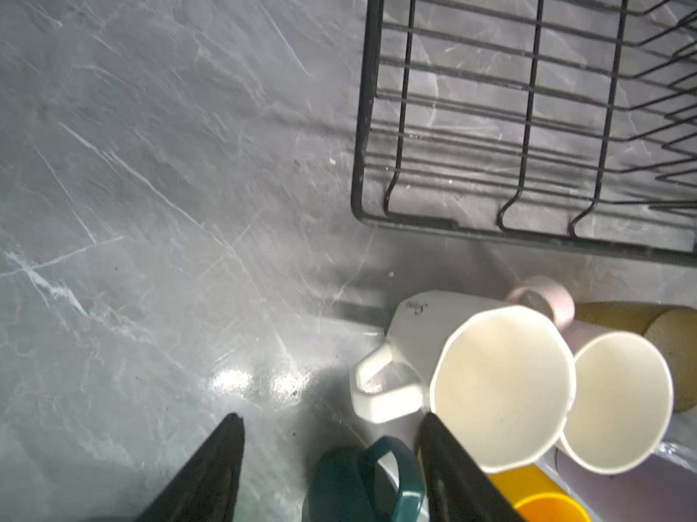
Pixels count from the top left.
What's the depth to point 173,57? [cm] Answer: 22.2
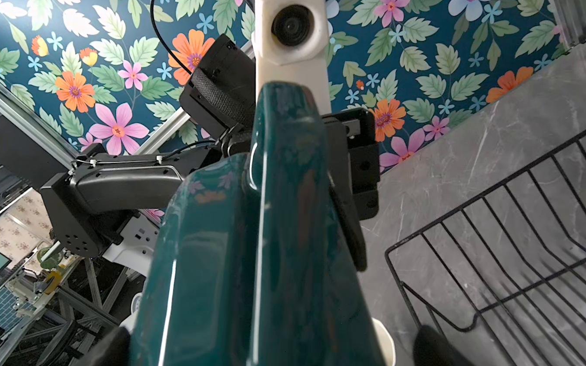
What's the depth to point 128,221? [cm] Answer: 41.9
